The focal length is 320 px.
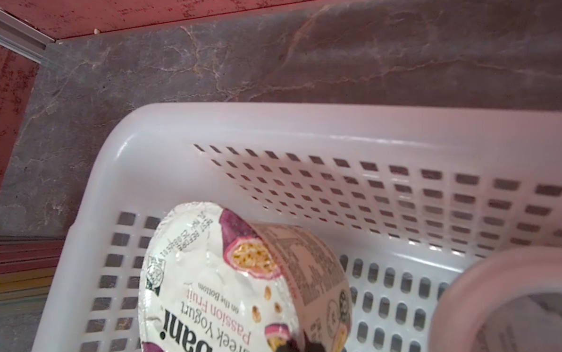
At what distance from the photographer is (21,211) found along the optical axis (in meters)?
0.41

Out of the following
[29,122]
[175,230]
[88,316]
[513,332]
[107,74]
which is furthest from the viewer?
[29,122]

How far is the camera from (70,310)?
6.19 inches

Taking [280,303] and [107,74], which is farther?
[107,74]

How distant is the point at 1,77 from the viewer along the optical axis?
1.634 feet

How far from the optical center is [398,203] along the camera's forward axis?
0.13m

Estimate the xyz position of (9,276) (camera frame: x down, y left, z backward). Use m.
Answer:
(0.077, 0.222, -0.272)

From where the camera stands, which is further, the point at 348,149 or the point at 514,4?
the point at 514,4

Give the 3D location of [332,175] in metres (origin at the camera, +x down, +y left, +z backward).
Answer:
(0.000, -0.022, -0.132)

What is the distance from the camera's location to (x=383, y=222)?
0.16 meters

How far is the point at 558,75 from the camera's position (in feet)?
0.54

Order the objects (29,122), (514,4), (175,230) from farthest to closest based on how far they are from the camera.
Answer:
1. (29,122)
2. (514,4)
3. (175,230)

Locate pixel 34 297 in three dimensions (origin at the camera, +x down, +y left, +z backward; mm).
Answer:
(101, 218, -293)

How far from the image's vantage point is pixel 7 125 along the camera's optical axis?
510 mm

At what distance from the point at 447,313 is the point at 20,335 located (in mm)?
437

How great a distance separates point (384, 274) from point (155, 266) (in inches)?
4.82

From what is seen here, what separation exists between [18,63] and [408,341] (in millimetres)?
633

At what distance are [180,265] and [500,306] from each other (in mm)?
114

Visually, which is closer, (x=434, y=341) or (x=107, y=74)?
(x=434, y=341)

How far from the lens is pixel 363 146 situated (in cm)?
10.3

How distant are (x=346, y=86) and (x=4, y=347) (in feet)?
1.47

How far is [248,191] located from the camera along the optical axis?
19.2cm

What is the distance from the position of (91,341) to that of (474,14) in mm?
277
